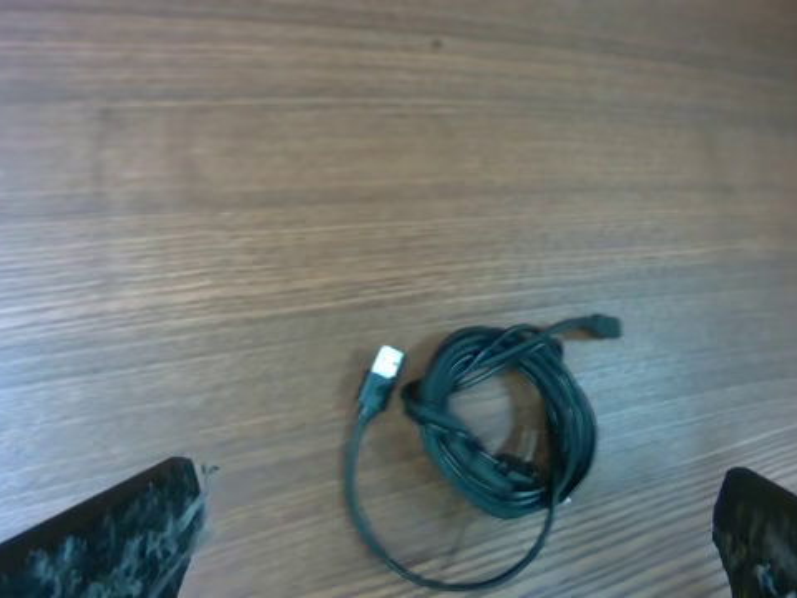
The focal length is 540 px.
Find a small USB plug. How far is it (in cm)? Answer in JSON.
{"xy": [374, 392], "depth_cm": 24.8}
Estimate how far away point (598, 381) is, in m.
0.31
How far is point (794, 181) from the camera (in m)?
0.42
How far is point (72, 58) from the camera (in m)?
0.24
